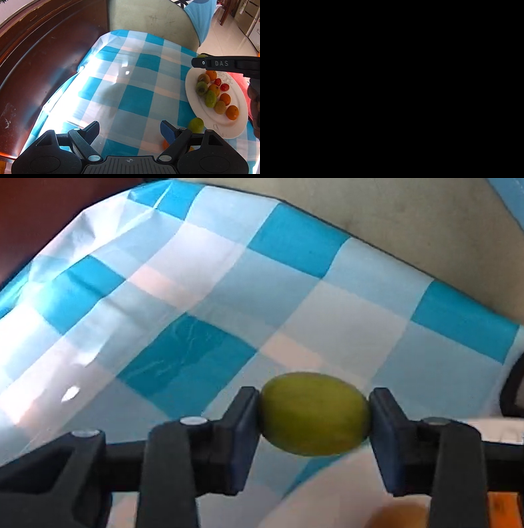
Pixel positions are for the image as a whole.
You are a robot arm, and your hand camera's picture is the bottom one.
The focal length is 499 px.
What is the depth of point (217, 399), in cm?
23.3
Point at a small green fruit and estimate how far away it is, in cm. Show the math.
Pixel: (314, 412)
Edge pixels: (314, 373), (314, 457)
Size in pixels = 457 - 373 = 84 px
True size ~ 2.4 cm
Distance from the camera = focal length * true size / size in pixels = 499 * 2.4 / 84 = 14.3 cm
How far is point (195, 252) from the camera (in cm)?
31.2
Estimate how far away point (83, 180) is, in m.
0.329
